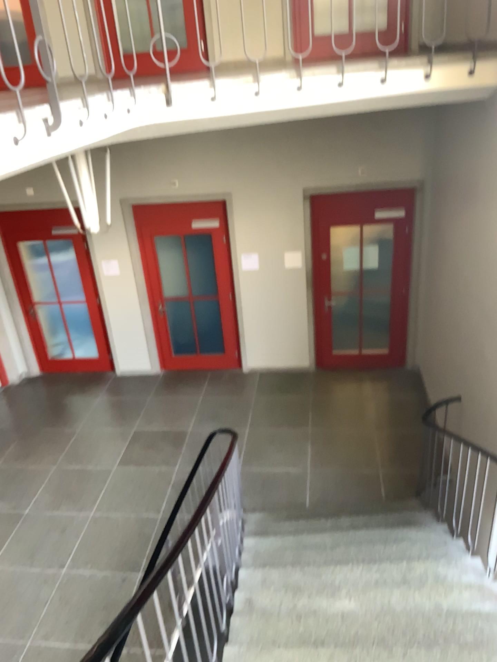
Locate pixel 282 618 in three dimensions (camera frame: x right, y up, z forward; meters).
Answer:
(0.18, -1.62, 3.13)

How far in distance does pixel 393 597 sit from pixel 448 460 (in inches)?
48.4

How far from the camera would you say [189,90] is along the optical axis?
350 cm

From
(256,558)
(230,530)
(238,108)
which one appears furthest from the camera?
(256,558)

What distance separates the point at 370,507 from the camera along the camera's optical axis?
16.4 ft

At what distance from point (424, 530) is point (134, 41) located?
4020mm

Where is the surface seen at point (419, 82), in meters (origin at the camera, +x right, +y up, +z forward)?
(1.14, 1.65, 3.74)

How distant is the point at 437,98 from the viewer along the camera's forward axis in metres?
3.80

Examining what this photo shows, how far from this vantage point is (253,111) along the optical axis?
362 cm

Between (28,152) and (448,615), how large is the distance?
10.5 ft

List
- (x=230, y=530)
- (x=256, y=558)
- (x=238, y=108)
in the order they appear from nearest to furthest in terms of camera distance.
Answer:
(x=230, y=530), (x=238, y=108), (x=256, y=558)

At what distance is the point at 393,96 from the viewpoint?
3.77 m

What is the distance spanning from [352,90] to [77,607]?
4.35m

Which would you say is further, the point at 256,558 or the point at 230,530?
the point at 256,558

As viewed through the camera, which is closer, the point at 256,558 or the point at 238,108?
the point at 238,108

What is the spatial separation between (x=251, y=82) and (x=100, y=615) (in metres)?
4.08

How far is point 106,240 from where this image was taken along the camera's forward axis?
496cm

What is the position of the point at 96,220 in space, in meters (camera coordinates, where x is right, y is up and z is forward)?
(-1.20, 0.85, 4.34)

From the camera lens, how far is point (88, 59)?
8.98 ft

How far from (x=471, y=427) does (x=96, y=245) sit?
344cm

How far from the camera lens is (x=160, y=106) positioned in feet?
11.0

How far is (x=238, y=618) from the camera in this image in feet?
10.3

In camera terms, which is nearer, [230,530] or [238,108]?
[230,530]
